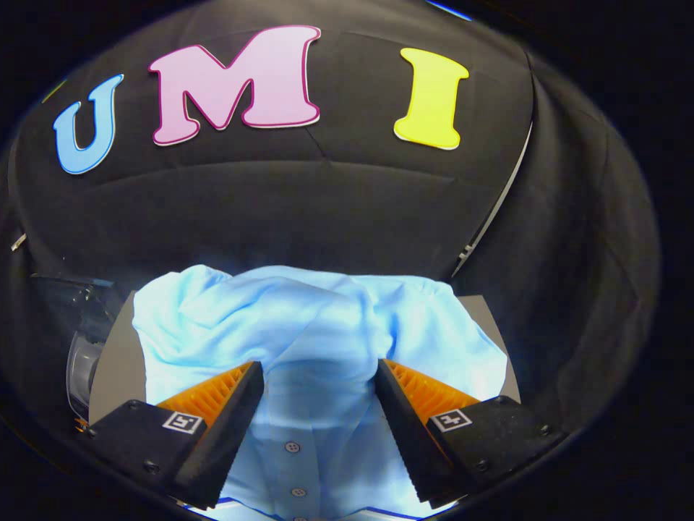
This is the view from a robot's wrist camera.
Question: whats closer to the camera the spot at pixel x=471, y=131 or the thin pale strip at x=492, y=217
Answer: The spot at pixel x=471, y=131

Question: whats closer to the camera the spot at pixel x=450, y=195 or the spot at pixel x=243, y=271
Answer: The spot at pixel x=450, y=195

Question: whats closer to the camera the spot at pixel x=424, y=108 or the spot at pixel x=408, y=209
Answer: The spot at pixel x=424, y=108

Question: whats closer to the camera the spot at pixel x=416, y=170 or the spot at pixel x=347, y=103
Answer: The spot at pixel x=347, y=103

